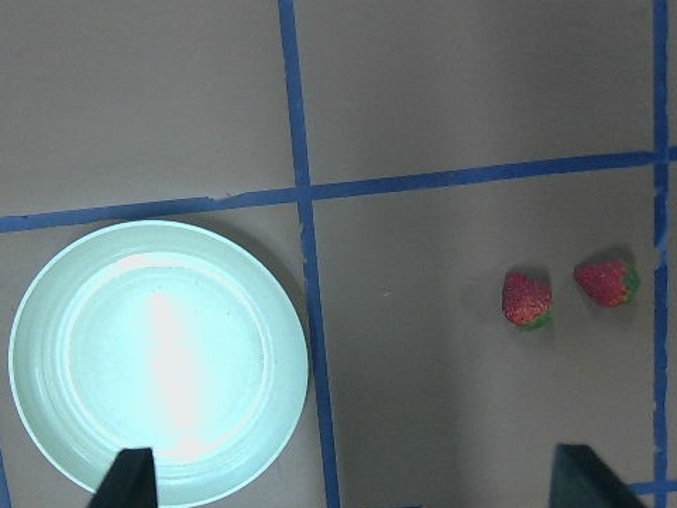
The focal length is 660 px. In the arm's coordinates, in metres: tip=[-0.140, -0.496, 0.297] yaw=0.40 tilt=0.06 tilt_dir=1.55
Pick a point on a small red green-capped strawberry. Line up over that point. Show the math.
Small red green-capped strawberry: at (526, 295)
Spot straight below the gripper: (321, 297)
Gap right in the image ≈ 0.134 m
Gap up in the image ≈ 0.002 m
Image right, in the arm's axes = (cos(yaw), sin(yaw)) = (cos(0.40), sin(0.40)) = (0.921, 0.389)
Image up, in the arm's axes = (-sin(yaw), cos(yaw)) = (-0.389, 0.921)
Move = gap right × image right + gap up × image up = 0.134 × (0.921, 0.389) + 0.002 × (-0.389, 0.921) = (0.123, 0.054) m
New position = tip + move = (-0.140, -0.496) + (0.123, 0.054) = (-0.017, -0.442) m
Distance to move = √(0.123² + 0.054²) = 0.134 m
Lined up already (within 0.02 m)? 0.134 ≥ 0.02, so no
